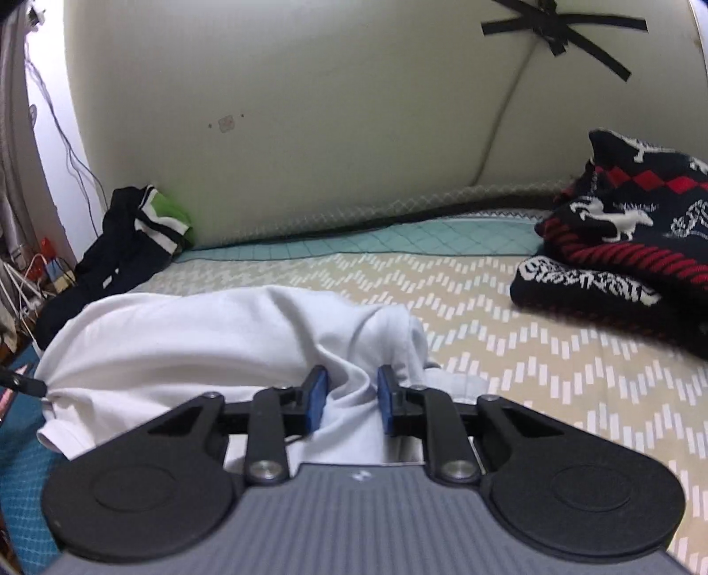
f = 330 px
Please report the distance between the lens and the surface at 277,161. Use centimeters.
That's 46.1 cm.
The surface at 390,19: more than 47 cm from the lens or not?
No.
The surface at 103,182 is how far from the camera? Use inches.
Approximately 24.5 in.
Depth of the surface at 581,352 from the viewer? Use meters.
The camera is 0.158 m from the surface at 581,352.
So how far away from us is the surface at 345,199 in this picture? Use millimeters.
Approximately 462 mm.
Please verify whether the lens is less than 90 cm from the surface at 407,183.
Yes.
